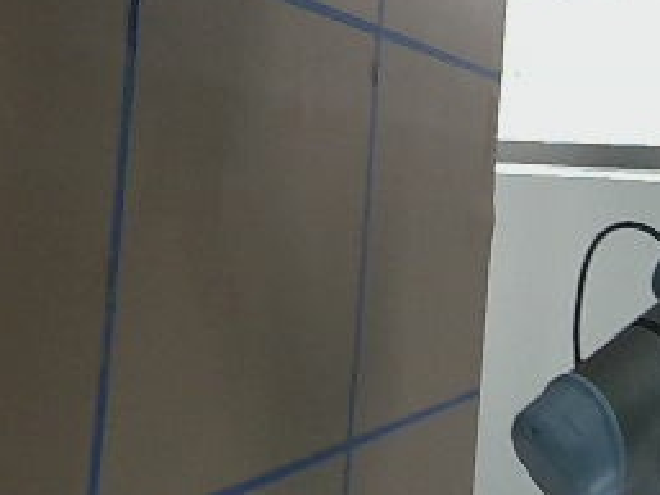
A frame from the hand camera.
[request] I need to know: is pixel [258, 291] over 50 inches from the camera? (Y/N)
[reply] N.
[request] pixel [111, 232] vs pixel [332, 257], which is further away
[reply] Pixel [332, 257].
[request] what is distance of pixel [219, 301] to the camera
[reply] Roughly 34.0 inches.
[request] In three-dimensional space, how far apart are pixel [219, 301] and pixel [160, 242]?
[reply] Roughly 3.4 inches.
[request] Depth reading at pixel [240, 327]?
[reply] Roughly 35.0 inches.
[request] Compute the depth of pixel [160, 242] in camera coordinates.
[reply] Roughly 31.4 inches.
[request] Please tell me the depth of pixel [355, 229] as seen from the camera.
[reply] Roughly 40.7 inches.
